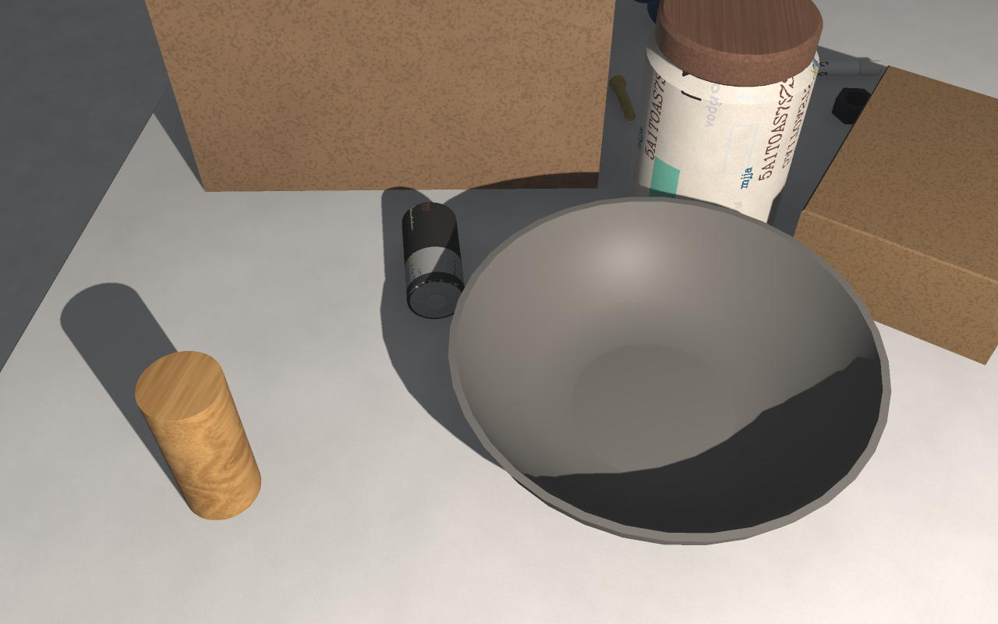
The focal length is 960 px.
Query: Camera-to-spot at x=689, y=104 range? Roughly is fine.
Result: 392 mm
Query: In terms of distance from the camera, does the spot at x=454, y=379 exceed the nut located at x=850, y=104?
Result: No
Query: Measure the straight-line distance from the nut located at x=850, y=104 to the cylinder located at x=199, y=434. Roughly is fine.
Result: 380 mm
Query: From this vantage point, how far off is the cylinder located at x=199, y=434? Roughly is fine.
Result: 324 mm
